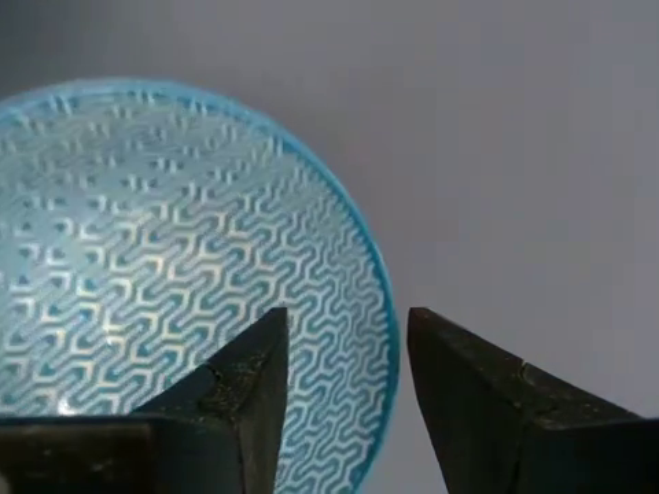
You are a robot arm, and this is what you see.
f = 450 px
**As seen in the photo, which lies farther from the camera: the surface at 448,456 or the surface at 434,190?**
The surface at 434,190

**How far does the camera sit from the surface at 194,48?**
16.6 cm

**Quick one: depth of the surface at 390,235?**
18.9 cm

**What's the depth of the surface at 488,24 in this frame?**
18.4 cm

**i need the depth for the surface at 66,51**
15.8 cm

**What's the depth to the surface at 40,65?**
15.8 cm

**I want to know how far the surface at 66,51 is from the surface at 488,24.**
16.4 cm

